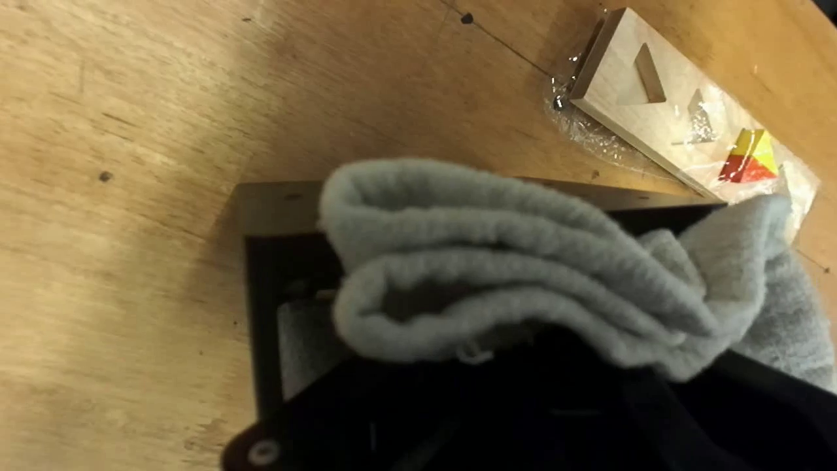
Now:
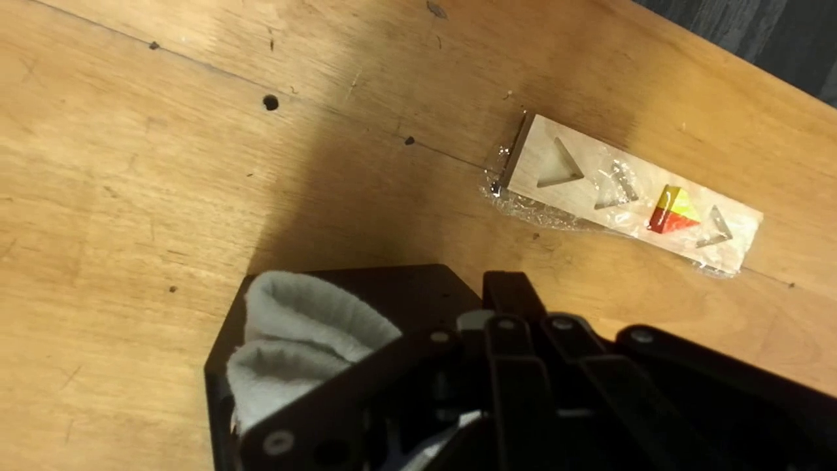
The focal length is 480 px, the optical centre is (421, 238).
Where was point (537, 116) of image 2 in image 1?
[628, 10]
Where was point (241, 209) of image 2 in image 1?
[228, 69]
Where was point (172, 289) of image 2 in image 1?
[104, 176]
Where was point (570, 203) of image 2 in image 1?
[648, 132]
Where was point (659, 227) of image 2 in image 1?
[737, 175]
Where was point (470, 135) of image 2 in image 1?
[539, 28]
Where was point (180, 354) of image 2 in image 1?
[104, 282]
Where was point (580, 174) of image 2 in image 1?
[662, 97]
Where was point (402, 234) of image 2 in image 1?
[443, 146]
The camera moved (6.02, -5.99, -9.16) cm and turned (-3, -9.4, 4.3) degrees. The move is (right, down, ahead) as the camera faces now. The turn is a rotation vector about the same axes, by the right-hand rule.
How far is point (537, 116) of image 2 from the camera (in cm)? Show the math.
Same point in image 1: (628, 10)
Lens distortion: small
Without the rotation = (628, 10) rotated by (3, 9.4, -4.3) degrees = (716, -64)
Disparity in y = -64 - 116 = -180 px
Pixels from centre = -64 - 238 = -302 px
Depth = (focal length × move down - pixels from centre × move ahead) / disparity = (480 × (-5.99) - (-302) × (-9.16)) / (-180) = (-2875.2 - 2766.32) / (-180) = -5641.52 / (-180) = 31.3 cm
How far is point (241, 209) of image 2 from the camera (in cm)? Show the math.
Same point in image 1: (228, 69)
Lens distortion: small
Without the rotation = (228, 69) rotated by (3, 9.4, -4.3) degrees = (299, 62)
Disparity in y = 62 - 209 = -147 px
Pixels from centre = 62 - 238 = -176 px
Depth = (focal length × move down - pixels from centre × move ahead) / disparity = (480 × (-5.99) - (-176) × (-9.16)) / (-147) = (-2875.2 - 1612.16) / (-147) = -4487.36 / (-147) = 30.5 cm
